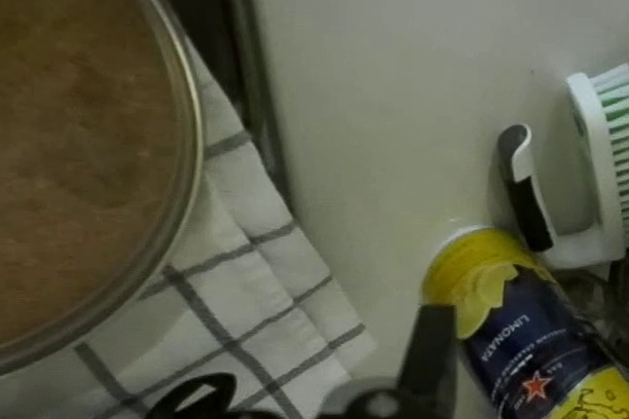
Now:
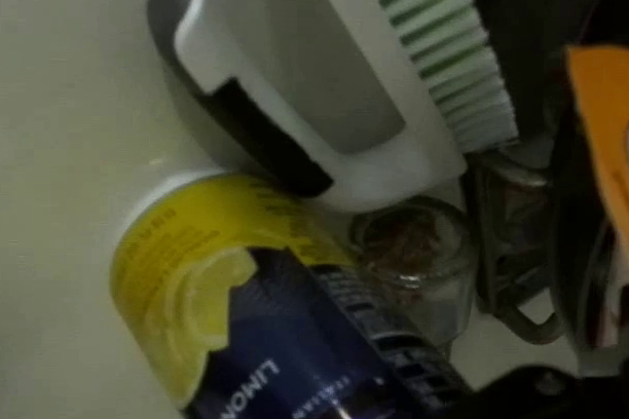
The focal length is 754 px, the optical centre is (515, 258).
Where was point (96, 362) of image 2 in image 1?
[396, 322]
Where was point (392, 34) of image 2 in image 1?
[613, 169]
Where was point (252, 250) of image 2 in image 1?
[515, 266]
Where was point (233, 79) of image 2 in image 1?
[529, 178]
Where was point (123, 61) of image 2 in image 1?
[478, 161]
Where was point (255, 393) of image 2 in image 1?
[514, 328]
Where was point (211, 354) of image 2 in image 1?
[491, 309]
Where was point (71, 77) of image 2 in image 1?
[455, 164]
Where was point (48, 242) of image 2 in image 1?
[409, 244]
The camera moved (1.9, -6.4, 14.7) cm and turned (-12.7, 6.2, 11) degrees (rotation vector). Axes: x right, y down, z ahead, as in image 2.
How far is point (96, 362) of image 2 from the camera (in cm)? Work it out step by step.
Same point in image 1: (396, 322)
Lens distortion: small
Corrected for the turn = (396, 322) rotated by (12.7, -6.2, -11) degrees = (309, 185)
Shift in x = 309 − 96 = 213 px
Pixels from centre = 309 − 515 = -206 px
Depth = (focal length × move right − pixels from centre × move ahead) ÷ shift = (754 × 1.9 − (-206) × 14.7) ÷ 213 = (1432.6 − (-3028.2)) ÷ 213 = 4460.8 ÷ 213 = 20.9 cm
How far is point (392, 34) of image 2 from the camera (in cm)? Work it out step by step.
Same point in image 1: (613, 169)
Lens distortion: small
Corrected for the turn = (613, 169) rotated by (12.7, -6.2, -11) degrees = (498, -16)
Shift in x = 498 − 392 = 106 px
Pixels from centre = 498 − 515 = -17 px
Depth = (focal length × move right − pixels from centre × move ahead) ÷ shift = (754 × 1.9 − (-17) × 14.7) ÷ 106 = (1432.6 − (-249.9)) ÷ 106 = 1682.5 ÷ 106 = 15.9 cm
